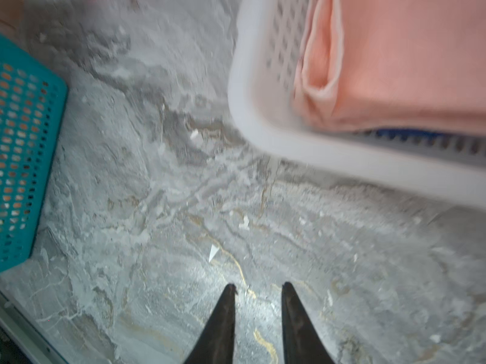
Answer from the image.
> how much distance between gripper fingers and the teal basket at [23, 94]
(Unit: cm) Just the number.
39.3
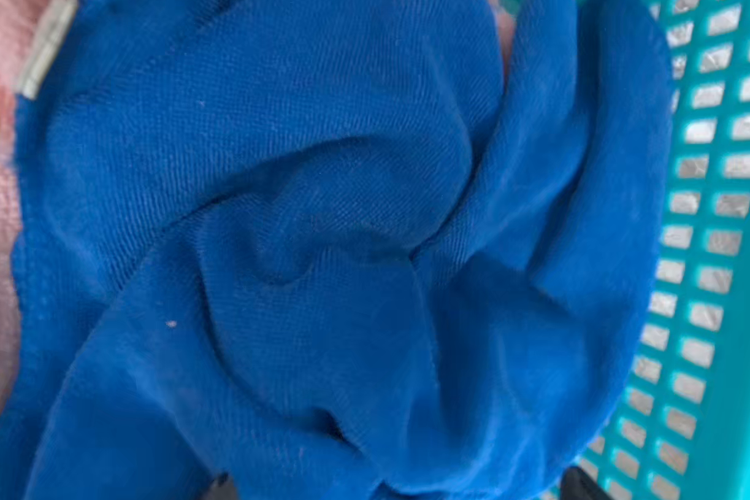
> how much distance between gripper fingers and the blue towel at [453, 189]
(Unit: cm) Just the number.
7.0
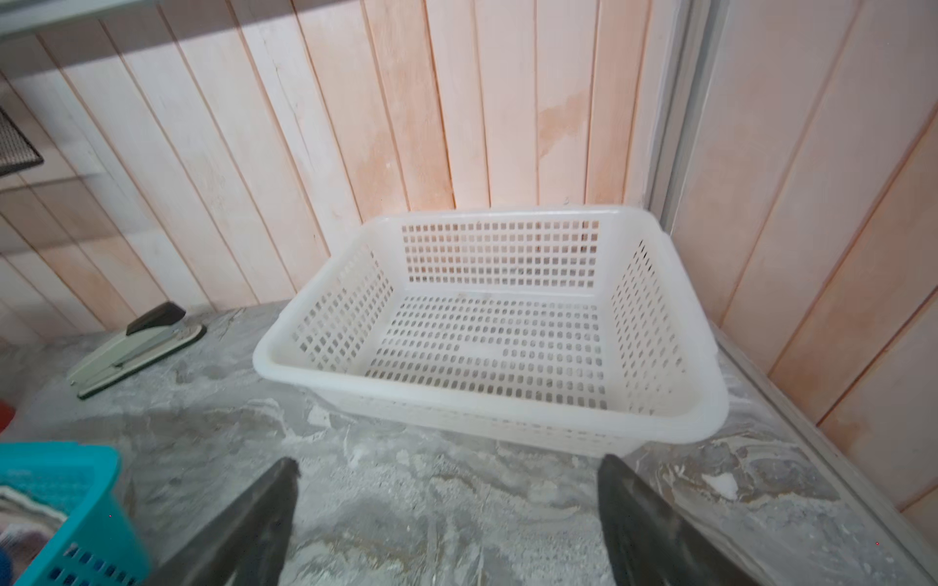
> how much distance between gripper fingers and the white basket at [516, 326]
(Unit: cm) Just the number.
31.1
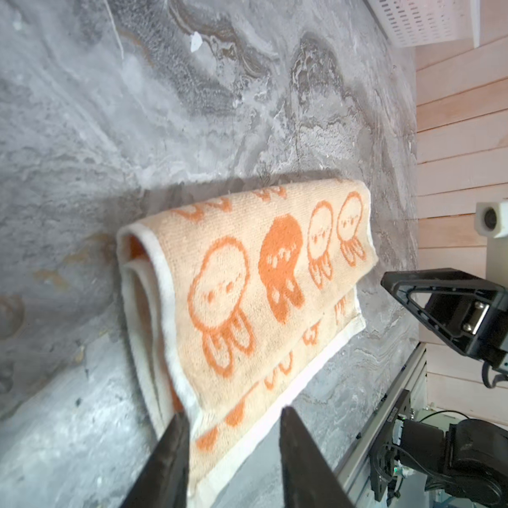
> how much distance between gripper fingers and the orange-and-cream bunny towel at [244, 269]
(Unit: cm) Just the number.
7.9
